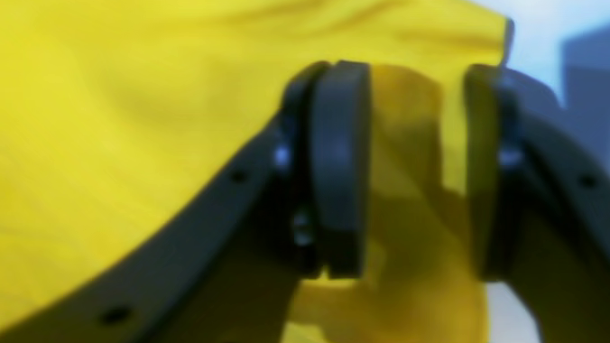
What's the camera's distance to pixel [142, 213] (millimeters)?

188

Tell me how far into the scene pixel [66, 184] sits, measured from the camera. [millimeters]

203

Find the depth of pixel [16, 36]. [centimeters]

19.1

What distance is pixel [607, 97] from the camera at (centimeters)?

10.2

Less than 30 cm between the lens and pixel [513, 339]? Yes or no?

yes

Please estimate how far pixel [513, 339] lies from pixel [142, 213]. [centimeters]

13.0

